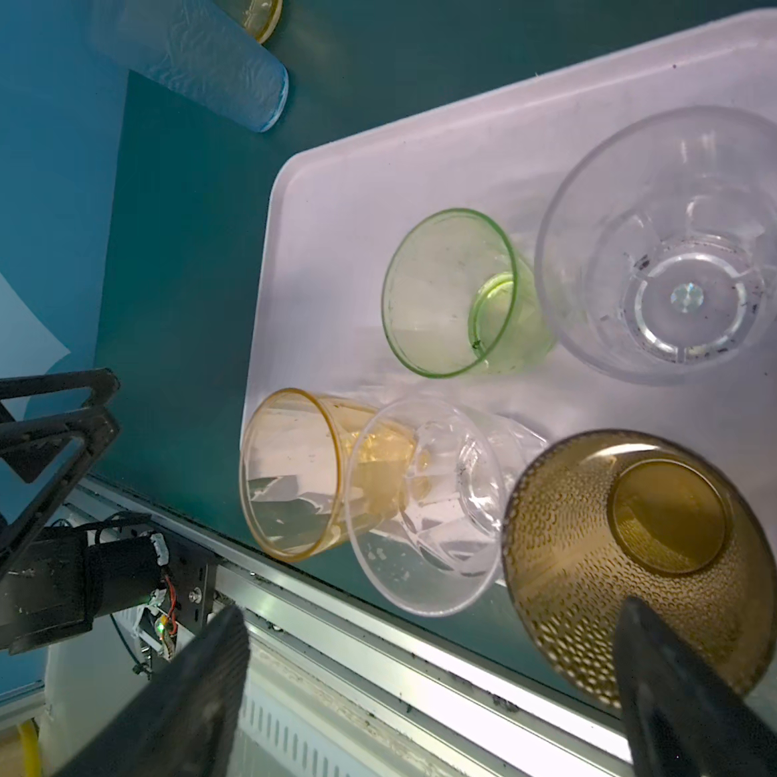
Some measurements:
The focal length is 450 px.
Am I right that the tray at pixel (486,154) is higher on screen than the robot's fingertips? yes
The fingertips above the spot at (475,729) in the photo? yes
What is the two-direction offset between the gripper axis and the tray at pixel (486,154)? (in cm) right: 5 centimetres, then up: 7 centimetres
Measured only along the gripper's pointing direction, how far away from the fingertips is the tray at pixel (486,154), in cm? approximately 26 centimetres
